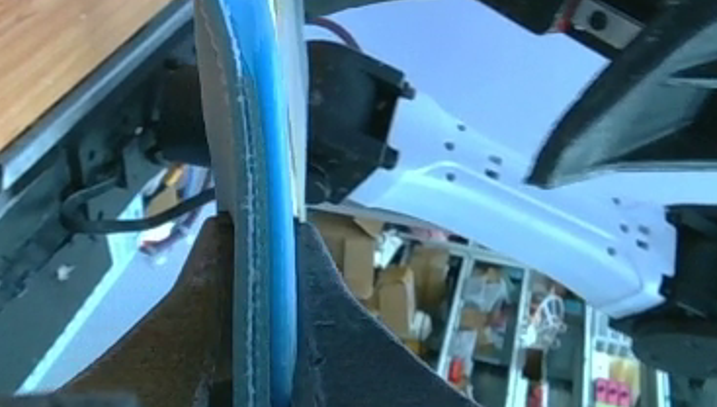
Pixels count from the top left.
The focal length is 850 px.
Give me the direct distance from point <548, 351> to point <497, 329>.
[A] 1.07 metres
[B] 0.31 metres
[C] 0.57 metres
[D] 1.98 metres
[B]
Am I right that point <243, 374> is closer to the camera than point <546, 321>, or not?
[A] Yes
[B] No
[A]
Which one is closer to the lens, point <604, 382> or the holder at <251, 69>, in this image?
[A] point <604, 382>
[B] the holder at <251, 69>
[B]
